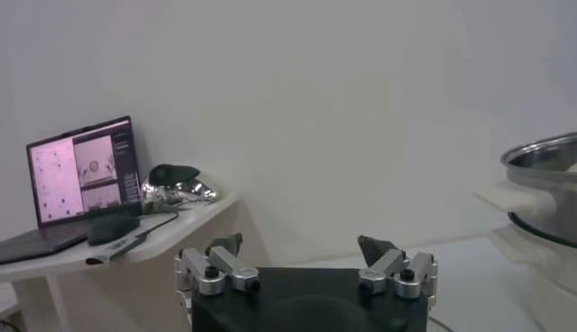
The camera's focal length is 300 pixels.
From the viewpoint of this photo, the spot at [319, 26] is 68.1 cm away.
A string stretched from the laptop located at [82, 172] to the spot at [319, 26] would measure 76.3 cm.
The distance between the lens and the laptop located at [82, 172] is 84.8 cm.
The distance from the camera to the spot at [484, 67] comes out to 61.3 cm.
The depth of the spot at [349, 141] is 69.2 cm.
The estimated depth of the spot at [213, 79] from the camera is 75.8 cm.
